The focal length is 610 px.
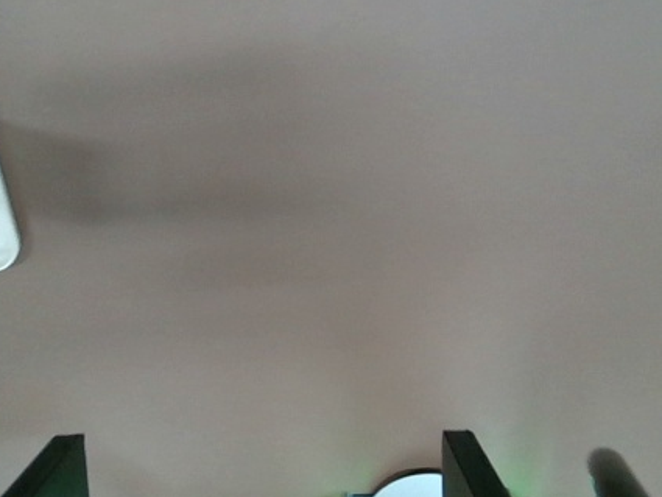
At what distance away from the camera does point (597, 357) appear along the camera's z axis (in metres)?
0.625

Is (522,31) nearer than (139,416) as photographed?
Yes

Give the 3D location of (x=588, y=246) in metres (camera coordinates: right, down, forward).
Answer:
(0.239, -0.002, 0.571)

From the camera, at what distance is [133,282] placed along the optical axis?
597 mm

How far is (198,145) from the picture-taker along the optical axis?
1.751ft

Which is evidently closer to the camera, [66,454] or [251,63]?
[66,454]

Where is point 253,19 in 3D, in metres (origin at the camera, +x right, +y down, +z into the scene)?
(-0.065, -0.189, 0.487)

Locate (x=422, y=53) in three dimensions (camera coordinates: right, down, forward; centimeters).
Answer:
(7.6, -16.2, 49.7)

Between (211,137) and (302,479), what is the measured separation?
412mm

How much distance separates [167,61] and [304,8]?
4.93 inches

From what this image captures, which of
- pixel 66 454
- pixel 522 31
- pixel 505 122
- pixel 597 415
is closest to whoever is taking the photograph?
pixel 66 454

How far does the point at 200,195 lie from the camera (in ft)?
1.820

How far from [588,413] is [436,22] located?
0.438 metres

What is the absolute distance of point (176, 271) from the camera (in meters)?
0.590

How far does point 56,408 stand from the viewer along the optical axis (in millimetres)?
670

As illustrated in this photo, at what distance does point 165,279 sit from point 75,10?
260 millimetres

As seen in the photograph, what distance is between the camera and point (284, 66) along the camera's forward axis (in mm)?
503

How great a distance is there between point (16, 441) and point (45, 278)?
0.232 meters

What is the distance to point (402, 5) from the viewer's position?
18.92 inches

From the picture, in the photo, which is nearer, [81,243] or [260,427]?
[81,243]

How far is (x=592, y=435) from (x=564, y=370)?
0.095 metres

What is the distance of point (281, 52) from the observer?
1.634 ft

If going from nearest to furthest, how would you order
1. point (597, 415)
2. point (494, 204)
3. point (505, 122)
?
point (505, 122)
point (494, 204)
point (597, 415)
